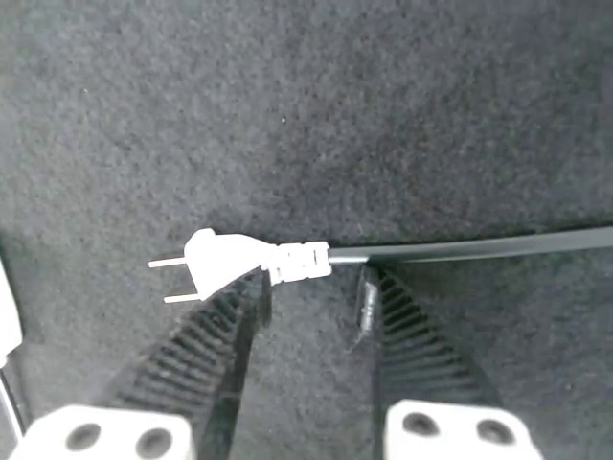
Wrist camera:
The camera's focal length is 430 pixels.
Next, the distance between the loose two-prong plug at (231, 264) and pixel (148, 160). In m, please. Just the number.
0.047
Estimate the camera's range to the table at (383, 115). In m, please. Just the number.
0.127
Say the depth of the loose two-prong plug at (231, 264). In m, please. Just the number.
0.154
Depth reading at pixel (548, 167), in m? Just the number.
0.120
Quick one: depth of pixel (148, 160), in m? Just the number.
0.153
